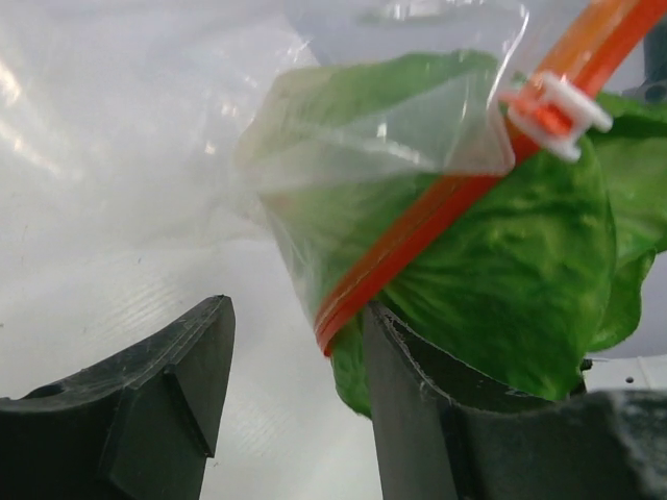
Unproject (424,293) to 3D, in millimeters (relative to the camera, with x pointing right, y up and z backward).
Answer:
(27, -13, -139)

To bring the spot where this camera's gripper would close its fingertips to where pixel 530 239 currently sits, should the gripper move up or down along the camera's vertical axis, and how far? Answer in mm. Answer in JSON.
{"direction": "up", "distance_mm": 21}

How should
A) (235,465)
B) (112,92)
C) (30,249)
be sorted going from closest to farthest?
(30,249) → (235,465) → (112,92)

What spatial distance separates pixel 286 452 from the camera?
0.359m

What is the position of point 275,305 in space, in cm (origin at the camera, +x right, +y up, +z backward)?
(-5.5, -5.3, -42.5)

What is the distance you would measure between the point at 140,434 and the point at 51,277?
0.917 ft

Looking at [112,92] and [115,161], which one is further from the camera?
[112,92]

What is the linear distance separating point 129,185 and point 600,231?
14.06 inches

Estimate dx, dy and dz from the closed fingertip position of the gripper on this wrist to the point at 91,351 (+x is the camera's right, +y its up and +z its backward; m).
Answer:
(-0.150, -0.050, -0.144)

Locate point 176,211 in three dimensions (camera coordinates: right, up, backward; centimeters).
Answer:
(-14.0, 3.4, -39.7)

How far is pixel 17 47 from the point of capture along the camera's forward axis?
1.189 ft

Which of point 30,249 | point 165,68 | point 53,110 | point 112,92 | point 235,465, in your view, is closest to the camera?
point 30,249

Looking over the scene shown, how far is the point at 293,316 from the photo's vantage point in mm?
434

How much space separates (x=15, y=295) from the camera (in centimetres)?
27.6

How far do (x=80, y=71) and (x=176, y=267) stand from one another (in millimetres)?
204

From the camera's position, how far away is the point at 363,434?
0.424 meters

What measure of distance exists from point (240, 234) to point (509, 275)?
0.342m

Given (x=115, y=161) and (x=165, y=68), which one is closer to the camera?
(x=115, y=161)

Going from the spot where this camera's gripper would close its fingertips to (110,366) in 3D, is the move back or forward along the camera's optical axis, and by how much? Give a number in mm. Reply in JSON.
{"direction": "back", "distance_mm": 64}

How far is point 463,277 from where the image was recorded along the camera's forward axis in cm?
13.1

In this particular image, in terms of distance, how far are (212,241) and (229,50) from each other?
0.299 metres

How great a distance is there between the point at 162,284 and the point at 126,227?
0.055 meters

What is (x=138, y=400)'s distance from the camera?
0.069 metres

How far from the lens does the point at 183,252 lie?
1.252 feet

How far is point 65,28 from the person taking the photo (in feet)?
1.337

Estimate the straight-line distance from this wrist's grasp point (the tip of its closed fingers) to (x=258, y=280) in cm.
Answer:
28.4

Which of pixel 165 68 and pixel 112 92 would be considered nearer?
pixel 112 92
